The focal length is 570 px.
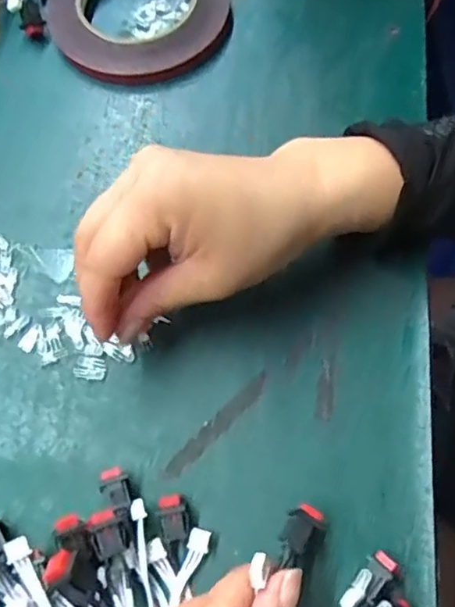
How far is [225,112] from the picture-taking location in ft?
1.204

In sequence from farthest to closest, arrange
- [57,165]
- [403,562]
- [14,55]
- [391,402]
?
1. [14,55]
2. [57,165]
3. [391,402]
4. [403,562]

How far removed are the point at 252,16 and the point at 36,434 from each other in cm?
30.7

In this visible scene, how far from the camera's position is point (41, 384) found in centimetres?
30.1

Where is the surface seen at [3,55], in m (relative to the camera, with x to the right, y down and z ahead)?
(-0.153, -0.170, 0.392)

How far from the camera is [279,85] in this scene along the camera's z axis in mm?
370

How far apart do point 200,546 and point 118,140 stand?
0.238 meters

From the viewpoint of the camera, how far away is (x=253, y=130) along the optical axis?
0.359 metres

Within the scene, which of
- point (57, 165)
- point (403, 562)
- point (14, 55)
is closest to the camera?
point (403, 562)

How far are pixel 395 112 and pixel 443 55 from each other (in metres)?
0.478

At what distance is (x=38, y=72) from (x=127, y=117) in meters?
0.080

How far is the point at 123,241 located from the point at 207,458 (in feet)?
0.386

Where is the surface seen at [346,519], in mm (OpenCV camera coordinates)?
(56, 101, 271)

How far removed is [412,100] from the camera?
35.5 centimetres

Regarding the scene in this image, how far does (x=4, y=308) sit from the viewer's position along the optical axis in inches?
12.45

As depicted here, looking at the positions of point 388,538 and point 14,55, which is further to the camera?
point 14,55

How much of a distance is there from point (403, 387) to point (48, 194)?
23.1 cm

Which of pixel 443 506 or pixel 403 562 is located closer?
pixel 403 562

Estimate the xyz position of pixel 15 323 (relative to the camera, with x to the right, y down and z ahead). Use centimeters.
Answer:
(-11.4, 1.1, 31.4)

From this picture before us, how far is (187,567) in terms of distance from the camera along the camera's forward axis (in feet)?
0.864

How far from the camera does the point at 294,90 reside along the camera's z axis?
36.9 cm

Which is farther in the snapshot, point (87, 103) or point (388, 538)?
point (87, 103)

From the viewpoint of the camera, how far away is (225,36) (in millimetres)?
388
